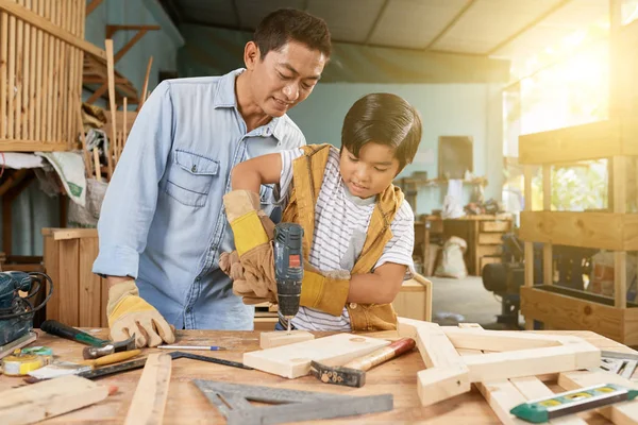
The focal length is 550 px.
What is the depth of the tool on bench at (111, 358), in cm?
119.8
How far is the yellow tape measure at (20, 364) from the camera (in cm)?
112.6
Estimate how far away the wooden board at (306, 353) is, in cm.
121.1
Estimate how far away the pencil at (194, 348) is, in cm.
135.0
